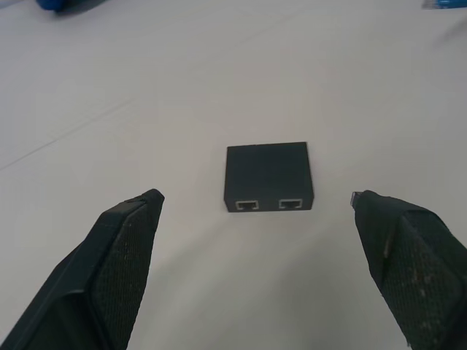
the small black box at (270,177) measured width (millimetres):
52
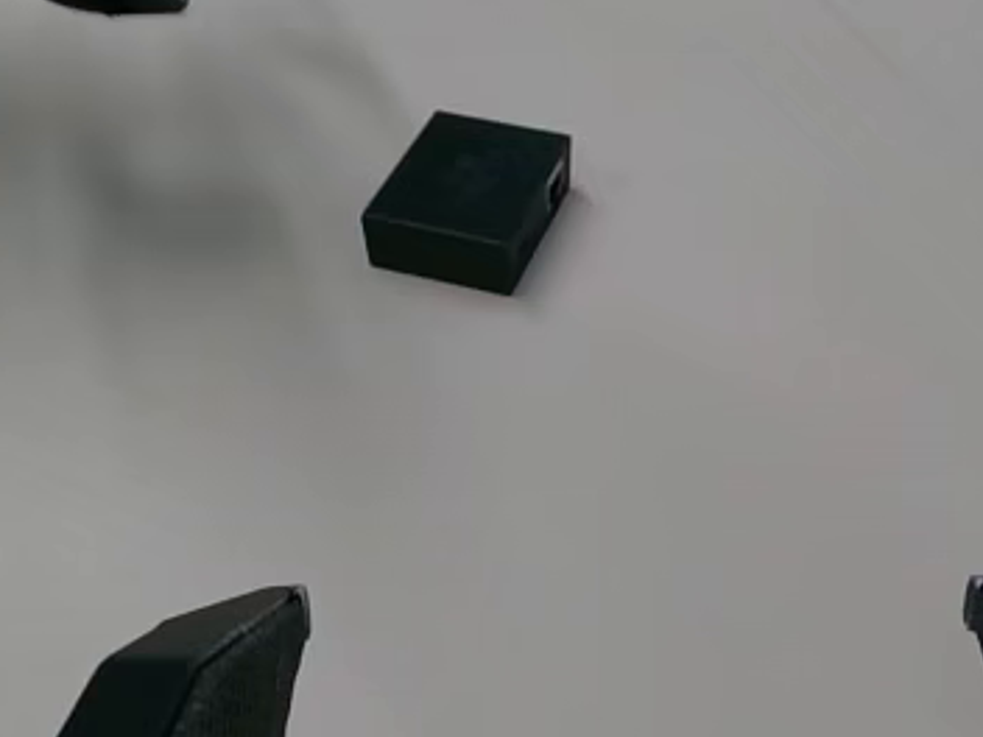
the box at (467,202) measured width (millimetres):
47
